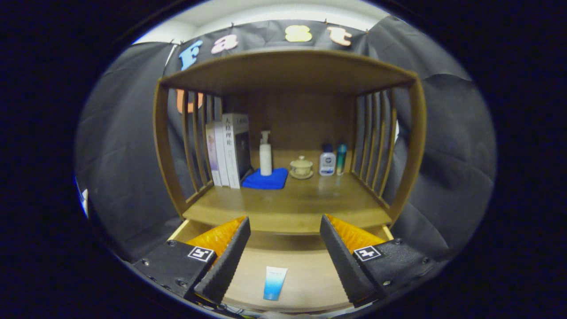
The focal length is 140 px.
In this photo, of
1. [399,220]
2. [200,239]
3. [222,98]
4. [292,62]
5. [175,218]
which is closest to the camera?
[200,239]

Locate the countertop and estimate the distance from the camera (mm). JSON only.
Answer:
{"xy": [288, 208], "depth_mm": 346}

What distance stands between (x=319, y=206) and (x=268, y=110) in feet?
1.409

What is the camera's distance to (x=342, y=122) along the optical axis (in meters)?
0.517

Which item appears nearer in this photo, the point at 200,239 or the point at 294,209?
the point at 200,239

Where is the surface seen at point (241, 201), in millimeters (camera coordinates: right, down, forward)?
(-130, 129, 371)

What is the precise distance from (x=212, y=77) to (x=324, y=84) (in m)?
0.311

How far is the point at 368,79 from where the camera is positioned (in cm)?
24.9

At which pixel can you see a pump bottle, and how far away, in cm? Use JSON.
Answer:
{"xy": [265, 155], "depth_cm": 52.5}

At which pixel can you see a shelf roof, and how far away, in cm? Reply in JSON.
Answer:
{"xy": [288, 71], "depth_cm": 26.6}

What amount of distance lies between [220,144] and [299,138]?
29.5 centimetres

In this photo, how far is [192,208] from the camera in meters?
0.308

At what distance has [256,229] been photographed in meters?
0.263

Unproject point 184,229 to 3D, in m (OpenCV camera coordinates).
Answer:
(-0.264, 0.199, 0.248)

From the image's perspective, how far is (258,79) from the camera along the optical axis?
0.313m

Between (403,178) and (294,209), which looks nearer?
(403,178)

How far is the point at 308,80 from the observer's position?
32.9 cm

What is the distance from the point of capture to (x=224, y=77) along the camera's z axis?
0.265 m

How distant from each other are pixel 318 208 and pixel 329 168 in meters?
0.237

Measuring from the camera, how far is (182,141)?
0.842 meters
